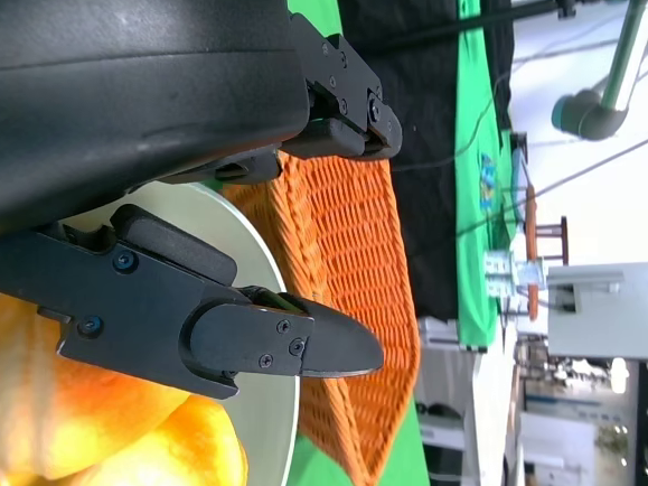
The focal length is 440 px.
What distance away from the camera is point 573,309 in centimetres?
135.8

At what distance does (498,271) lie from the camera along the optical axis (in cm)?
96.4

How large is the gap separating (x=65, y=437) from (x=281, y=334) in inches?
2.13

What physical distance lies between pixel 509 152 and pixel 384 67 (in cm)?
74.8

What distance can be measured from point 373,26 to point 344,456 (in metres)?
0.76

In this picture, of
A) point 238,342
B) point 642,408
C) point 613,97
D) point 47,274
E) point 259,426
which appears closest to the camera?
point 47,274

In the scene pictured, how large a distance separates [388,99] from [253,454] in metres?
0.77

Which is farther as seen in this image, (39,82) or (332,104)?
(332,104)

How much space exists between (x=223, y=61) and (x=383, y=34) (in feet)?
2.77

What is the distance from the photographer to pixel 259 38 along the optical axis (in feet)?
0.26

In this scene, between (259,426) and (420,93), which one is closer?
(259,426)

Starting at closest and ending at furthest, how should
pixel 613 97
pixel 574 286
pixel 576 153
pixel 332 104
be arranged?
pixel 332 104, pixel 613 97, pixel 574 286, pixel 576 153

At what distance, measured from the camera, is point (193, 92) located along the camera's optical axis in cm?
6.8

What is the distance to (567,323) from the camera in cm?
131.0

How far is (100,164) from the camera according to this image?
0.06m

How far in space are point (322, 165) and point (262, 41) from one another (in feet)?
1.15

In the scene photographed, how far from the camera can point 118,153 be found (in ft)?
0.20

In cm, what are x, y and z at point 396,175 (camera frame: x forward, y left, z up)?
(90.7, -14.9, 13.9)

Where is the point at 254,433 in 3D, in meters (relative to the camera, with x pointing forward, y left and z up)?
(0.208, 0.033, -0.091)

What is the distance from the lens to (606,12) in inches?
62.74

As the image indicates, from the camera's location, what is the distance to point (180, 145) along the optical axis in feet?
0.22

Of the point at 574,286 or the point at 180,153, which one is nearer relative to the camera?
the point at 180,153

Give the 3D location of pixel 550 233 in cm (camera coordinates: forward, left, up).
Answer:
(114.0, -58.8, 2.5)
